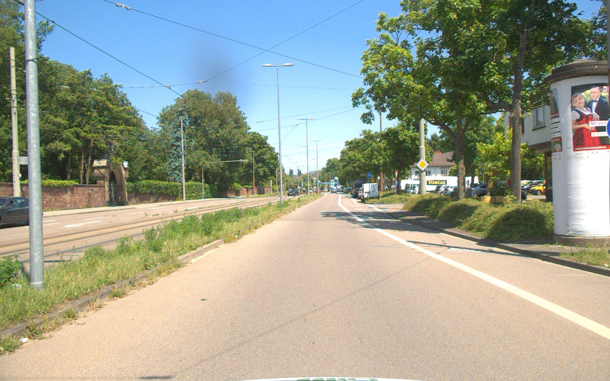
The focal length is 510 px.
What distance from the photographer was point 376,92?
26.1 meters

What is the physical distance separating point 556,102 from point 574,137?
3.15 ft

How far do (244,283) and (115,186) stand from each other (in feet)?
160

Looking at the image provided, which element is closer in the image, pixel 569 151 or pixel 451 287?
pixel 451 287

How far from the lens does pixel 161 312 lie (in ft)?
21.1

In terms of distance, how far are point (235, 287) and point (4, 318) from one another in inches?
133

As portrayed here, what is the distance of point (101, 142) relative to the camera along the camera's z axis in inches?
1962

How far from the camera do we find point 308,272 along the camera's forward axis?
31.0 ft

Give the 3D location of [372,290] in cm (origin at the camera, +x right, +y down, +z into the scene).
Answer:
(97, 151, 788)

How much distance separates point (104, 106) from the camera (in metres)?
47.3

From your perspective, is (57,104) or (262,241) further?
(57,104)

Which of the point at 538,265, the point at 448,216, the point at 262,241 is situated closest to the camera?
the point at 538,265

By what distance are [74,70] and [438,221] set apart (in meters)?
50.3

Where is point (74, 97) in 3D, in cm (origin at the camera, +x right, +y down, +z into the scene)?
(-2124, -770, 4629)

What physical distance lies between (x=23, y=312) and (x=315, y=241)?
9.50m

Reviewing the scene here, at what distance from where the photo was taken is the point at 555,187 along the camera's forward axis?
490 inches

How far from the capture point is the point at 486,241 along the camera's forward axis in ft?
47.6

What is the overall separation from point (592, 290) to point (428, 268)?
9.58 ft

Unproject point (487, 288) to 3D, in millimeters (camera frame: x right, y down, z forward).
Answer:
(2700, 1467, 7795)

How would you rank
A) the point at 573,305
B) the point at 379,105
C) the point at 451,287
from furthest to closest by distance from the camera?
the point at 379,105
the point at 451,287
the point at 573,305

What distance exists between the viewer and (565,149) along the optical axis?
12116 millimetres

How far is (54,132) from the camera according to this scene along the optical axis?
4743 centimetres

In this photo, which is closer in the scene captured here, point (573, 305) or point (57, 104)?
point (573, 305)
